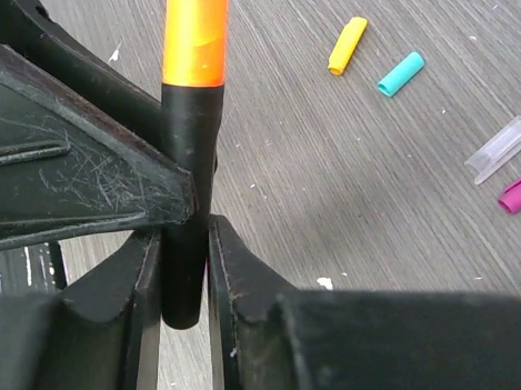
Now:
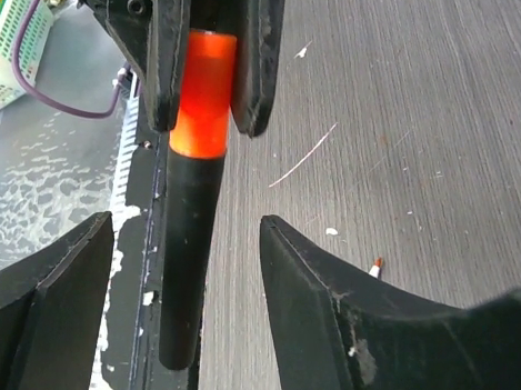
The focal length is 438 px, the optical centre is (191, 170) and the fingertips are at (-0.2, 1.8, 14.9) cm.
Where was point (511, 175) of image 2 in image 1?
[325, 127]
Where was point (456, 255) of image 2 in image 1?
[300, 212]
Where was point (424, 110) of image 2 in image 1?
[240, 86]
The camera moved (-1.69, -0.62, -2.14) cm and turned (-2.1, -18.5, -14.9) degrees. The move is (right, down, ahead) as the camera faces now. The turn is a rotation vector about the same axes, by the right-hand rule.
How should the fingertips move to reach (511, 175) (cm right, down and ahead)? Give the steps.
Same point in image 1: (325, 127)
Lens distortion: small
With the camera's turn undone = (325, 127) rotated by (2.1, 18.5, 14.9) degrees = (513, 165)
Disparity in y = 165 − 175 = -10 px
Pixels from centre = 165 − 170 = -5 px
Depth = (focal length × move down − pixels from centre × move ahead) / disparity = (438 × (-0.62) − (-5) × (-2.14)) / (-10) = (-271.56 − 10.7) / (-10) = -282.26 / (-10) = 28.2 cm
Right of the camera ≈ 20.9 cm
Down from the camera ≈ 0.3 cm
Offset = (right, down, depth) − fingertips = (20.9, 0.3, 28.2) − (-0.2, 1.8, 14.9) = (21.1, -1.5, 13.3) cm
Between the fingers? no
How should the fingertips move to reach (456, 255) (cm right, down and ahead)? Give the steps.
Same point in image 1: (300, 212)
Lens distortion: small
With the camera's turn undone = (300, 212) rotated by (2.1, 18.5, 14.9) degrees = (451, 251)
Disparity in x = 451 − 456 = -5 px, too small to triangulate
Depth by eye ≈ 27.7 cm
Right of the camera = (x − centre x) × depth / focal length = (456 − 191) × 27.7 / 438 = 16.8 cm
Down from the camera = (y − centre y) × depth / focal length = (255 − 170) × 27.7 / 438 = 5.4 cm
Offset = (right, down, depth) − fingertips = (16.8, 5.4, 27.7) − (-0.2, 1.8, 14.9) = (17.0, 3.6, 12.8) cm
Between the fingers? no
